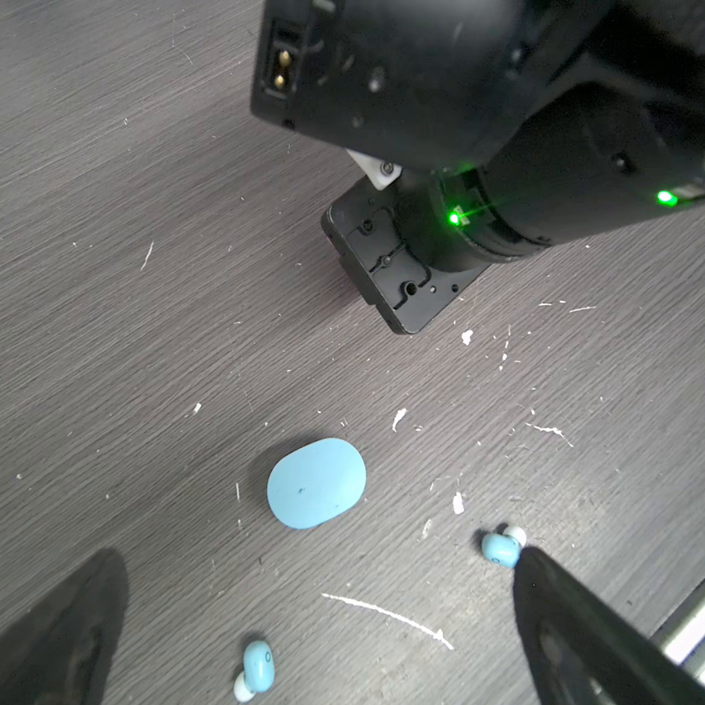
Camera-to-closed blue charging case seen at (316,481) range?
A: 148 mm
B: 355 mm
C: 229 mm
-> C
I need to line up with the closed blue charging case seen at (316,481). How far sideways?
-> 3 mm to the right
